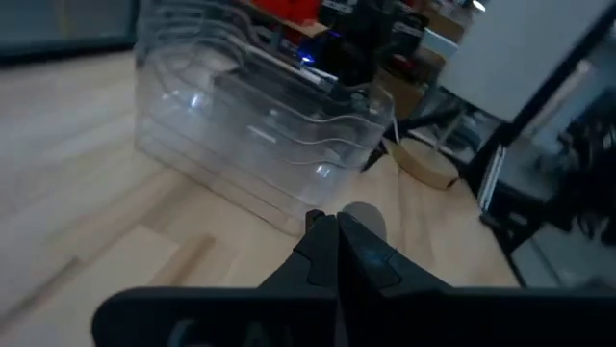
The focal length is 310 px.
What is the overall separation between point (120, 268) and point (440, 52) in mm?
2455

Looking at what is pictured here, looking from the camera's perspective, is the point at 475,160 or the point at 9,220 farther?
the point at 475,160

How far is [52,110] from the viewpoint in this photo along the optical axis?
335mm

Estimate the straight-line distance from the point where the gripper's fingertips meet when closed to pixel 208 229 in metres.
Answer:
0.219

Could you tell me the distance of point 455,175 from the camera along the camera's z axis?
2.180ft

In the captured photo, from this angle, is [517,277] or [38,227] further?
[517,277]

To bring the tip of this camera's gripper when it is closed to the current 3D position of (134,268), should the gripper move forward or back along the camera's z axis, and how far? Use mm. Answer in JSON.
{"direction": "forward", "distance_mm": 127}

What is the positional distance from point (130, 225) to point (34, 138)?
5.42 inches

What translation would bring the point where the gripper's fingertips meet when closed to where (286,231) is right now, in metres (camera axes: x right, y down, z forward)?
(-0.036, 0.041, 0.230)

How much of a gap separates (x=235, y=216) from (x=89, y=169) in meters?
0.144

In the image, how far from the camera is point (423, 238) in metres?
0.463

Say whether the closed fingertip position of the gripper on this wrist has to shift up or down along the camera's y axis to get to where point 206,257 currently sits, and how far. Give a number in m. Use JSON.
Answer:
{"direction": "down", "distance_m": 0.052}

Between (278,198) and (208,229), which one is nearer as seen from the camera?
(208,229)

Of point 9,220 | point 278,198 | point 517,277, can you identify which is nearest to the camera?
point 9,220

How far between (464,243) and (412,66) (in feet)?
7.991

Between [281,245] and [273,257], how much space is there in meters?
0.020

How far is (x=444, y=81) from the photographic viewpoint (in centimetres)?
60.1

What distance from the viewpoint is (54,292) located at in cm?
20.1

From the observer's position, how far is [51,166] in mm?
278

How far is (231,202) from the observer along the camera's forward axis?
13.43 inches

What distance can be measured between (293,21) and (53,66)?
2109mm

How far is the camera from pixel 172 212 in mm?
295

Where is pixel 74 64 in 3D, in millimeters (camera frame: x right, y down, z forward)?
(-329, -156, 429)

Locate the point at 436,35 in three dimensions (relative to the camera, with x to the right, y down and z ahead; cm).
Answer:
(92.6, -103.8, 227.5)

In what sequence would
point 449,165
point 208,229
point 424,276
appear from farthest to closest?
point 449,165 → point 208,229 → point 424,276

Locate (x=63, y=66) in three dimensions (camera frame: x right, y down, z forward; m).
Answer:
(-0.330, -0.146, 0.411)

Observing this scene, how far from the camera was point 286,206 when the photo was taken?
0.354 m
